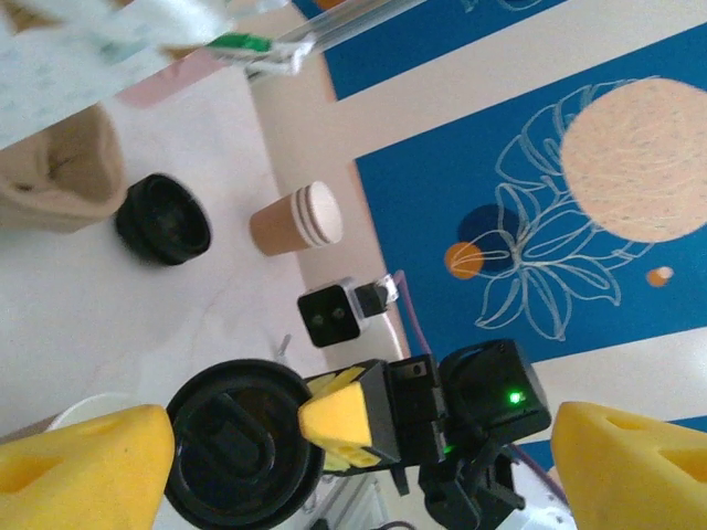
Can you tell how far the lid at (238, 442) is from the camera, in centimetres? Format: JSON

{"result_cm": 21.7}

the point at (637, 128) further than 30cm from cam
Format: JSON

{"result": true}

Hey, which is nearer the camera, the point at (198, 455) or the point at (635, 409)? Format: JSON

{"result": "point at (198, 455)"}

Which is at less depth: the point at (309, 320) or the point at (491, 316)? Format: JSON

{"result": "point at (309, 320)"}

What's the distance from my viewpoint to the point at (118, 428), in centimetres? Format: JSON

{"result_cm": 7.9}

How far from the camera would you say the point at (161, 459) is, in centimetres? Format: JSON

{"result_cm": 9.1}

How far apart are the lid at (238, 442) and the point at (309, 320) in real space, point to point, in centimetres? Format: JSON

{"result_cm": 11.0}

